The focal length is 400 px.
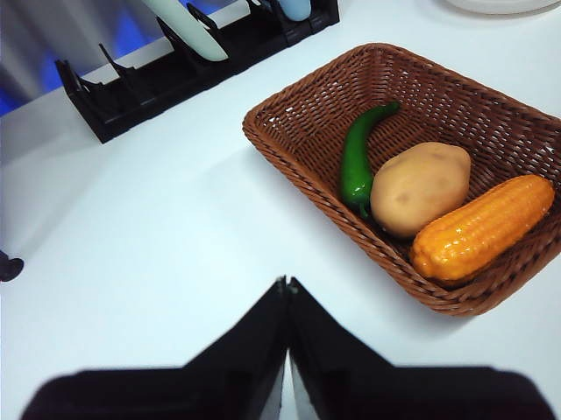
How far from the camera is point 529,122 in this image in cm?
33.4

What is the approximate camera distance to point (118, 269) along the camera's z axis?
0.405 m

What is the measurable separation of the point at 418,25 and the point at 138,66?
0.451 meters

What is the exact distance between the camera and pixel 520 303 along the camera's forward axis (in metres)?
0.301

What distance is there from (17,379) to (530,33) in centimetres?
68.4

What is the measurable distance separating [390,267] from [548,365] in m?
0.126

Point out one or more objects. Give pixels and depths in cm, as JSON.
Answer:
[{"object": "basket", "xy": [302, 118], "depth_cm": 43.9}, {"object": "potato", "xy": [420, 185], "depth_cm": 30.1}, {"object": "green chili pepper", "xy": [358, 157], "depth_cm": 37.2}, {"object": "white desk", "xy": [159, 227], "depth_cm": 43.2}, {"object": "corn", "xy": [484, 229], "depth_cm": 27.9}]

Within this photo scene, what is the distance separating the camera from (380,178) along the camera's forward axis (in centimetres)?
32.1

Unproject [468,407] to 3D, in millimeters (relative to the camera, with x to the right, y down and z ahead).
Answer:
(24, 26, 52)

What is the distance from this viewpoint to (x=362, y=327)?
316 millimetres

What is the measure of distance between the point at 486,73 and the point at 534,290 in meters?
0.287

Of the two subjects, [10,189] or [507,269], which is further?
[10,189]

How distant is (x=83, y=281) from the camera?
0.405m

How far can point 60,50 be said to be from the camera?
2.183 feet

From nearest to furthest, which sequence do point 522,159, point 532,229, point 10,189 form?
point 532,229 < point 522,159 < point 10,189

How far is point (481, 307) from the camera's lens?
0.249 m

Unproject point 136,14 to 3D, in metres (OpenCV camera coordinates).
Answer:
(-0.262, -0.342, 0.695)

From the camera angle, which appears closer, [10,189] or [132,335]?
[132,335]
